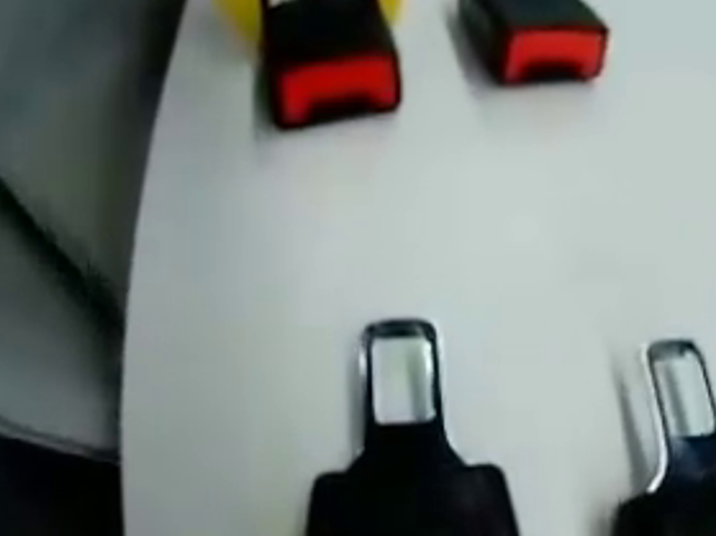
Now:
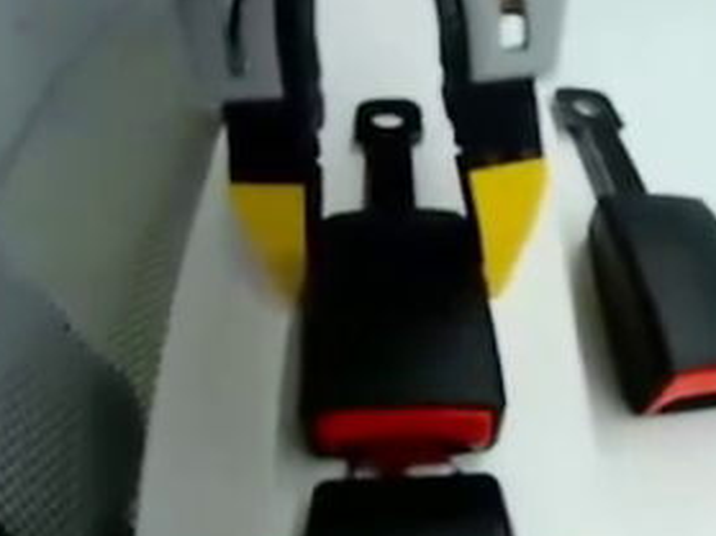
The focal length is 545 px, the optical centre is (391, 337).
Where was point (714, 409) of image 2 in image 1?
[559, 82]
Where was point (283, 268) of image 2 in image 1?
[246, 27]
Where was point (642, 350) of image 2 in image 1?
[493, 35]
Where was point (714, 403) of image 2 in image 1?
[558, 77]
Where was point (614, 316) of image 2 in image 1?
[476, 31]
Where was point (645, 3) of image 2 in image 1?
out of view
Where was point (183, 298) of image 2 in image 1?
[173, 75]
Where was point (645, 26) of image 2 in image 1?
out of view
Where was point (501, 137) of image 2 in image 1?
out of view
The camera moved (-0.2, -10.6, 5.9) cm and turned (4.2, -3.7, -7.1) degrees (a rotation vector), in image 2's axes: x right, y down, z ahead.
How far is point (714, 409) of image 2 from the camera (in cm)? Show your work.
Same point in image 1: (559, 82)
Lens distortion: too large to triangulate
Depth by eye ≈ 15.3 cm
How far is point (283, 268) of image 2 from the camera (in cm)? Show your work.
Same point in image 1: (246, 27)
Lens distortion: too large to triangulate
Depth by eye ≈ 15.7 cm
